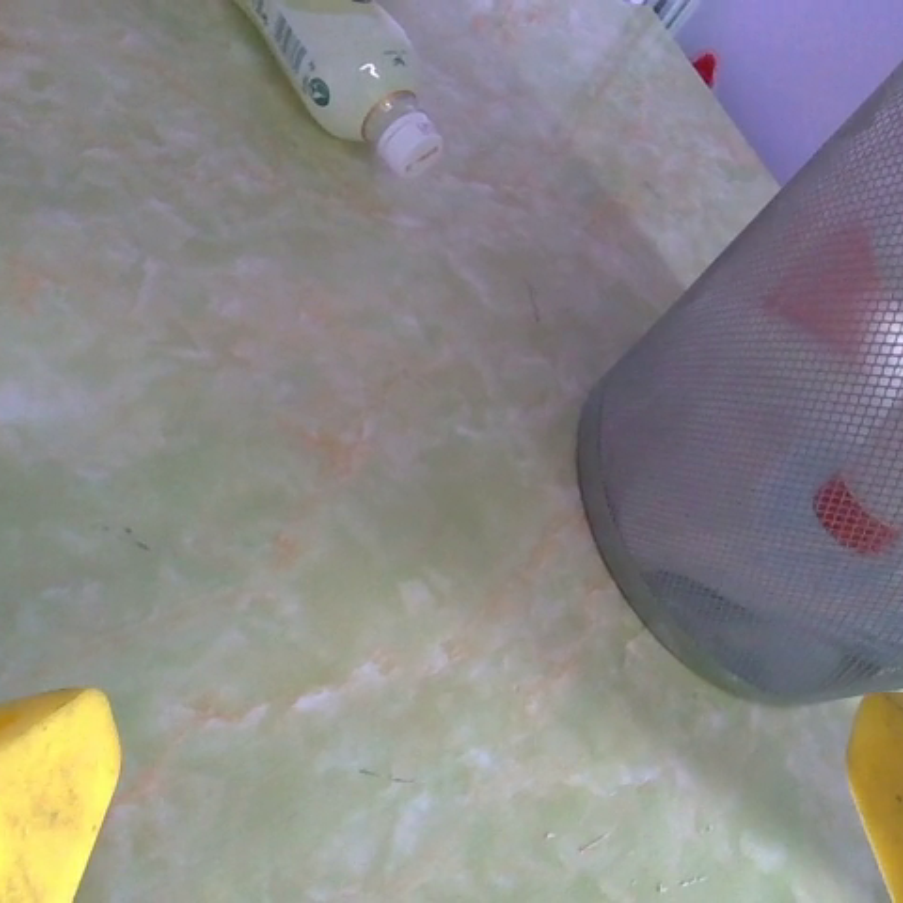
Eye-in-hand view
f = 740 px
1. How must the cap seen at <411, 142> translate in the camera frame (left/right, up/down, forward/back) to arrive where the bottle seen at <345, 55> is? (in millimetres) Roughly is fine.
31mm to the left, 36mm up and 16mm back
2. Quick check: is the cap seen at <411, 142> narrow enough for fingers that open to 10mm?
nope
